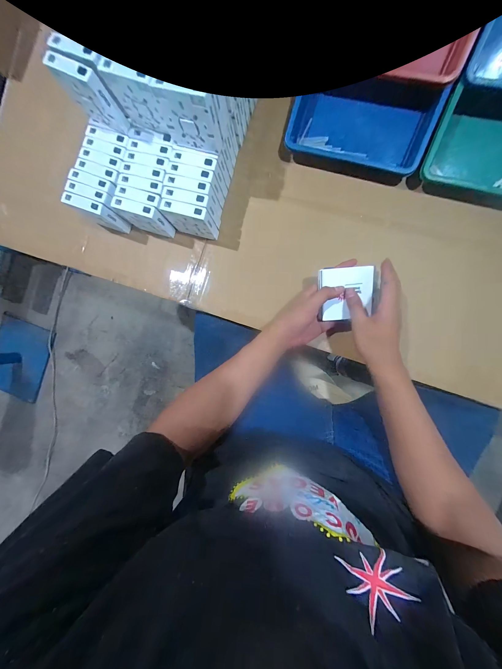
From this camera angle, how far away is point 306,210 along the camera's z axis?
1.533 feet

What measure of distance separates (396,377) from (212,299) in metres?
0.355

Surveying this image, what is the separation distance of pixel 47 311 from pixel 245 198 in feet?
5.185

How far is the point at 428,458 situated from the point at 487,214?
0.417 meters

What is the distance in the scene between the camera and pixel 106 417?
1332 mm

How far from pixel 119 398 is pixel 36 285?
0.871 metres

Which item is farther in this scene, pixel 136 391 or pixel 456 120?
pixel 136 391

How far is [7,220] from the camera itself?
551 millimetres

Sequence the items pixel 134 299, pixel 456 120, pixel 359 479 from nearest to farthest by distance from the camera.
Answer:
pixel 359 479, pixel 456 120, pixel 134 299

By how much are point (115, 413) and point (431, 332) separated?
1493mm

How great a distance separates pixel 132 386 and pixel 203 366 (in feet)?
3.308

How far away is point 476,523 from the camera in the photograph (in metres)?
0.289

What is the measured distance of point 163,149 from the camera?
1.337 feet

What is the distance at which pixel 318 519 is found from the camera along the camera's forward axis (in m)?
0.220

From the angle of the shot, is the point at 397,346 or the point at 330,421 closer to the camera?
the point at 397,346

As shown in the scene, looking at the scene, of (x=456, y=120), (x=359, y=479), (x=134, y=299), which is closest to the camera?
(x=359, y=479)

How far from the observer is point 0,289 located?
4.109 ft

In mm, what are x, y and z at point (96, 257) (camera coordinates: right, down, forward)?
(-346, -173, 520)

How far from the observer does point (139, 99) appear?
1.165 feet

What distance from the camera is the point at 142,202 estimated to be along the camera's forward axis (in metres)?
0.411

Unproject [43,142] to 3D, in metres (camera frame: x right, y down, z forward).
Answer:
(-0.495, -0.458, 0.554)

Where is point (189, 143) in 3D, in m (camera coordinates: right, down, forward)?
(-0.104, -0.321, 0.390)

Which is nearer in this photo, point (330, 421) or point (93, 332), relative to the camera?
point (330, 421)
